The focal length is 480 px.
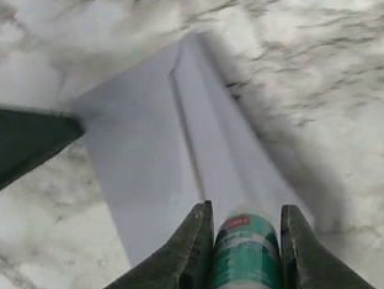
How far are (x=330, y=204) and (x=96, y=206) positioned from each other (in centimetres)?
17.9

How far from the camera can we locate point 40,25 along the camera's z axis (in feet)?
1.156

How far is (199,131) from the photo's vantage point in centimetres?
28.2

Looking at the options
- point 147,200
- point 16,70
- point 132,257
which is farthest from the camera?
point 16,70

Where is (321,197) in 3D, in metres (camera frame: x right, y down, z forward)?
(0.066, 0.027, 0.241)

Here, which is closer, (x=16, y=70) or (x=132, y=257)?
(x=132, y=257)

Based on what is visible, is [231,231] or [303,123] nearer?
[231,231]

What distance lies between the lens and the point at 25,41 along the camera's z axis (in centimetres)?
36.6

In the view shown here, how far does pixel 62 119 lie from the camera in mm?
254

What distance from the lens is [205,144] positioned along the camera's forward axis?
28.2 cm

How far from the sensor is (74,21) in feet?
1.084

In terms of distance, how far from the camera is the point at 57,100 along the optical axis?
35.8cm

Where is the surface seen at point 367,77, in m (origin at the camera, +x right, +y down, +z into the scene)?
(0.081, -0.031, 0.214)

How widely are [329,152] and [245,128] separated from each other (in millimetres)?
50

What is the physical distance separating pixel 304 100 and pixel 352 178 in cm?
4.5

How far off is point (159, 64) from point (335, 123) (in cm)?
11.4

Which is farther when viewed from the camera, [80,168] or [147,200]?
[80,168]

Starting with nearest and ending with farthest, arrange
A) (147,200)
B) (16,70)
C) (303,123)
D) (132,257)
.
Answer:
(303,123)
(147,200)
(132,257)
(16,70)

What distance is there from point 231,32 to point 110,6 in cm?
9.0

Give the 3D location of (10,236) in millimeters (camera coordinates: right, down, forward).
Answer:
(-150, 77, 432)

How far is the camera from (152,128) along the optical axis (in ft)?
0.996

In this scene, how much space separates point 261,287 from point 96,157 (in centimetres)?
25.6

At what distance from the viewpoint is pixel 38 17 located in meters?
0.352
